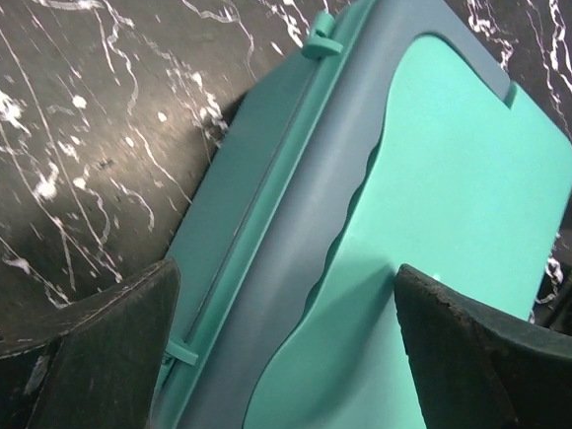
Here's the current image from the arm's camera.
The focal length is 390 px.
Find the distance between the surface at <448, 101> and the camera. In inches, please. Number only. 6.2
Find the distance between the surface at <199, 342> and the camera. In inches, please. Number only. 4.9
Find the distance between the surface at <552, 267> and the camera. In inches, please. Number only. 18.2
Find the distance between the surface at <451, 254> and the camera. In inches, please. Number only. 6.4
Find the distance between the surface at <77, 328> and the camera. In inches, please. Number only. 3.2
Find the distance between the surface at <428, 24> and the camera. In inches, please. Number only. 5.9
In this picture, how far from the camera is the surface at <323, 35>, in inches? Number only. 6.1
